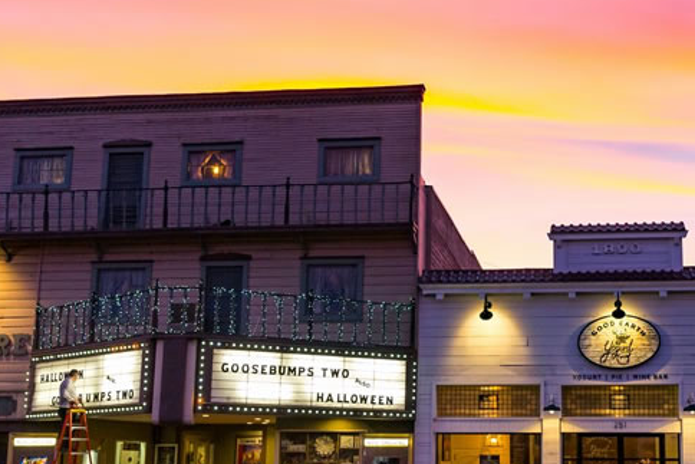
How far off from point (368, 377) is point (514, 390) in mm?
3543

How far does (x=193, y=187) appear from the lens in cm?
2678

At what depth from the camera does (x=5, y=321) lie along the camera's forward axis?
89.0 ft

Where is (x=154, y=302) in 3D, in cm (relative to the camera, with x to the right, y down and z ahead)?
(-455, 170, 2488)

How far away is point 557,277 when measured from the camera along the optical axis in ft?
79.5

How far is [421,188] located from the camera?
85.0ft

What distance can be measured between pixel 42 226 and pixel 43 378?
4072mm

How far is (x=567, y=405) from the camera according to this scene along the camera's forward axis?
78.0 ft

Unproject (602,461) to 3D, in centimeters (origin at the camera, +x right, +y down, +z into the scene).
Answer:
(600, 542, 2336)

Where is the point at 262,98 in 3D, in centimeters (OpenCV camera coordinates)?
(-217, -344, 2704)

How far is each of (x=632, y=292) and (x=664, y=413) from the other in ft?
9.73

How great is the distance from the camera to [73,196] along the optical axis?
27.2 metres

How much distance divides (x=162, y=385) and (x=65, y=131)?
891 cm

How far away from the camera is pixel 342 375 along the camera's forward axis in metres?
23.8

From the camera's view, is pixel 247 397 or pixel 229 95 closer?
pixel 247 397

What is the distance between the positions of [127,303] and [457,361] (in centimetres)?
835

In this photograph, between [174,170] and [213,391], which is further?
[174,170]

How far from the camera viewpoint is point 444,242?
97.7ft

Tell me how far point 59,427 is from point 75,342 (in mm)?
2108

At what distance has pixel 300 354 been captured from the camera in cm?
2355
